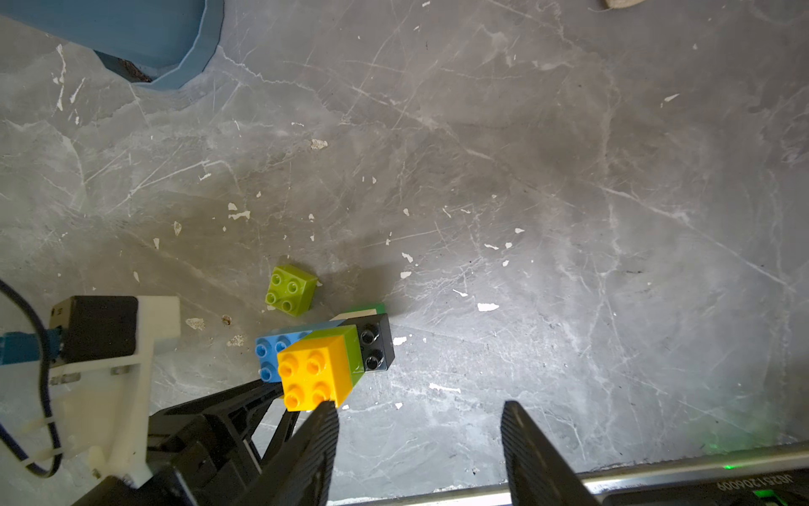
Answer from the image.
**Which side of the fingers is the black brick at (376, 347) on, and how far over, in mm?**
Left: 26 mm.

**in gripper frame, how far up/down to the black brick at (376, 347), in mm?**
Down: 49 mm.

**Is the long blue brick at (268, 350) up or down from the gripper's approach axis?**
Down.

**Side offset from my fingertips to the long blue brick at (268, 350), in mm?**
Left: 102 mm.

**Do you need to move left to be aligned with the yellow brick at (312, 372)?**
Yes.

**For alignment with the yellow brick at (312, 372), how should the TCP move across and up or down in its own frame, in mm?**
Left: 55 mm; down: 32 mm.

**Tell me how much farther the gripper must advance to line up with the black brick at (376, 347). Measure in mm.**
Approximately 80 mm.

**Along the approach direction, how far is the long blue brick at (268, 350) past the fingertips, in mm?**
Approximately 83 mm.

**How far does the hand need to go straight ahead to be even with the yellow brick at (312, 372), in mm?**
Approximately 45 mm.

